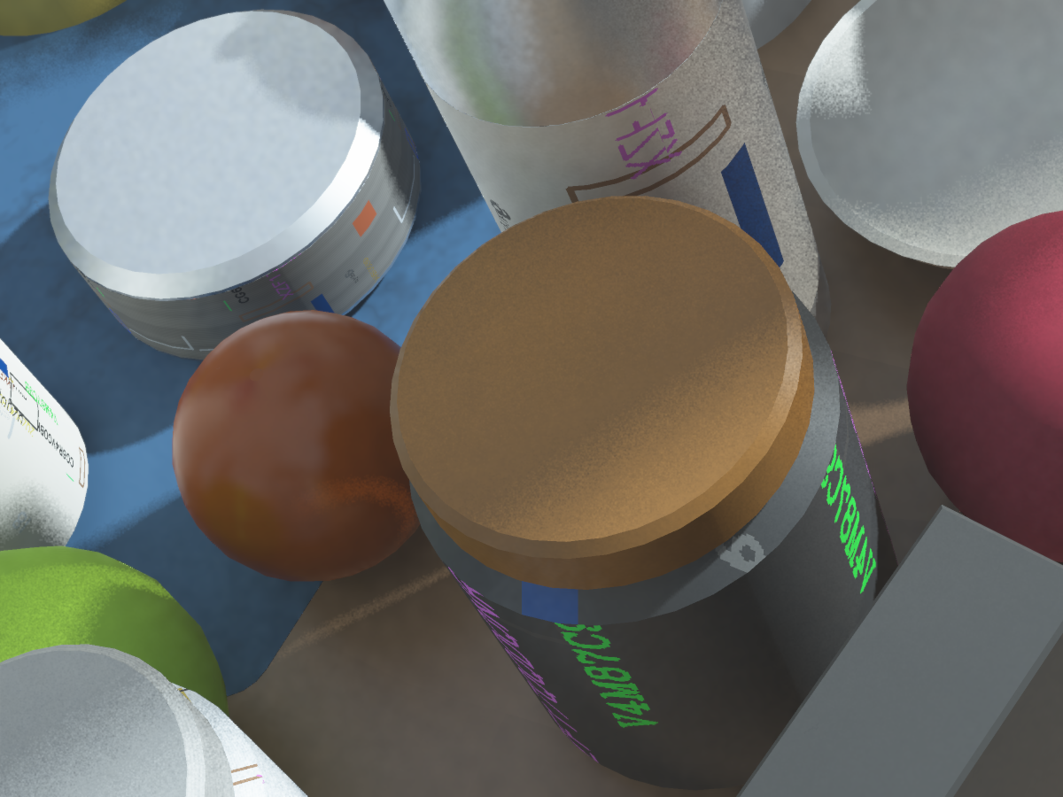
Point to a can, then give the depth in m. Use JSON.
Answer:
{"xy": [235, 180], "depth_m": 0.488}

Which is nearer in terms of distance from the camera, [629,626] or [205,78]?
[629,626]

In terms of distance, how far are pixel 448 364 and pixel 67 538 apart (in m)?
0.158

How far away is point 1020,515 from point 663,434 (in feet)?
0.261

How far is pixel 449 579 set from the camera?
457 mm

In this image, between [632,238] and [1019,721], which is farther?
[632,238]

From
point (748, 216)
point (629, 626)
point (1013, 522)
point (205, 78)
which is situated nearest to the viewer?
point (629, 626)

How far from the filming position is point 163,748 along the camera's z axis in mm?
316

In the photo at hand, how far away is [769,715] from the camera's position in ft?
1.268

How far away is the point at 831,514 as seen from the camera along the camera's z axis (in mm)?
360

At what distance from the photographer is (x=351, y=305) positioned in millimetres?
498

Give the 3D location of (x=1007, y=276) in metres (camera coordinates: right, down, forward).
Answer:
(0.085, -0.022, 0.381)

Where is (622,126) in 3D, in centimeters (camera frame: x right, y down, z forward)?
(1.6, -4.8, 37.3)

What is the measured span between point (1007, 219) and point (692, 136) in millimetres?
106

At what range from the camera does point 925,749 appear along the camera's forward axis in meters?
0.310

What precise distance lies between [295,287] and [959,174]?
0.151m

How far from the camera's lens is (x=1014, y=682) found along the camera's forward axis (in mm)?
311

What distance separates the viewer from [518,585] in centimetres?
35.4
